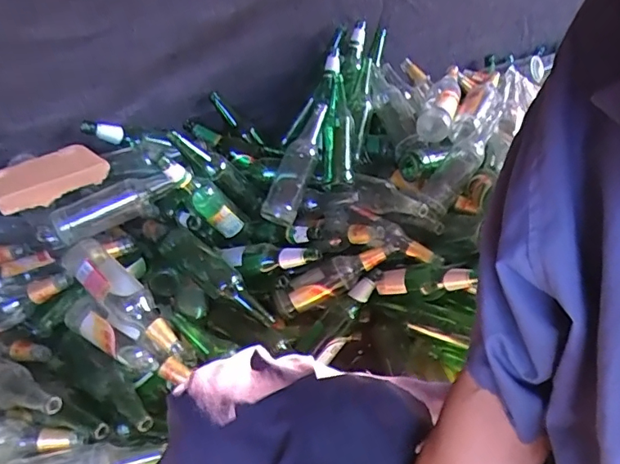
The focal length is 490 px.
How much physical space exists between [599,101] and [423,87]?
100.8 centimetres

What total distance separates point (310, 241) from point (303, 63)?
530 mm

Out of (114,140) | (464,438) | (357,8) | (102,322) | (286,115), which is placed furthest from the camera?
(286,115)

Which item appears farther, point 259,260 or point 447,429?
point 259,260

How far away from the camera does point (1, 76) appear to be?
0.841 m

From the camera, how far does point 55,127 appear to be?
0.993 m

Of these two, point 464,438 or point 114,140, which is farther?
point 114,140

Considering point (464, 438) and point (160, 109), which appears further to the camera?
point (160, 109)

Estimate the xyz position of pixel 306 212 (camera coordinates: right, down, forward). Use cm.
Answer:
(-0.8, -4.0, 100.8)

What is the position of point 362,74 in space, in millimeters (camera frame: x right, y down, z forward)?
(125, -374, 1155)

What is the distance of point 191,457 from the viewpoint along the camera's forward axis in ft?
1.387

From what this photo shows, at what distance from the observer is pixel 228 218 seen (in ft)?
3.113

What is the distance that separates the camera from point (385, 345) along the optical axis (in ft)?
3.214

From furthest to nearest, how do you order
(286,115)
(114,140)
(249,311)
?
(286,115) > (114,140) > (249,311)

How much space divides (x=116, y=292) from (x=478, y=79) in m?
0.995

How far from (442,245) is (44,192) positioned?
0.794m

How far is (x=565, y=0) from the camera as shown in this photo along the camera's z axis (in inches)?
59.03

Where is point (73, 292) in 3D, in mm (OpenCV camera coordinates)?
(-439, 113, 903)

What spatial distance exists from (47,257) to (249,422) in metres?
0.636

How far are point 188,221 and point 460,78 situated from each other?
705 mm

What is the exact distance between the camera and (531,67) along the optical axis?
1244 mm

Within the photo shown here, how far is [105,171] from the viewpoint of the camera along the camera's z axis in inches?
38.29

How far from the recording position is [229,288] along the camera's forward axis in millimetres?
891
